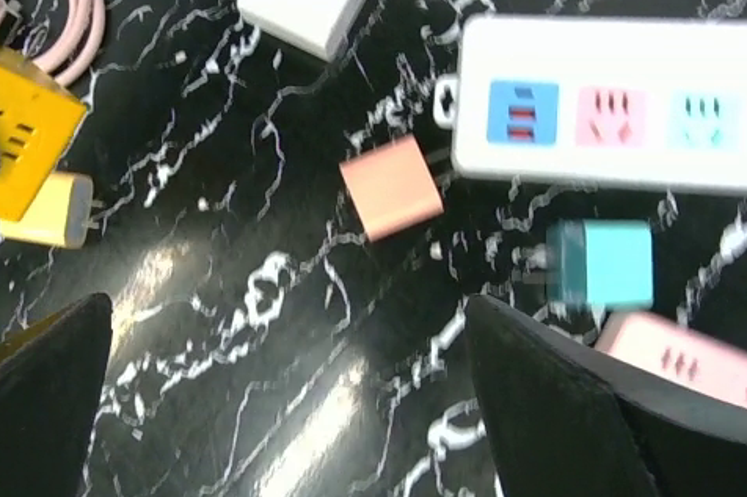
If I flick the blue cube at column 598, row 259 sideways toward whichever left-or-right border of the image is farthest, does it go left or right? left
Suppose the lens faces south horizontally: is the blue cube at column 598, row 259 more to the east or west of the image centre? west
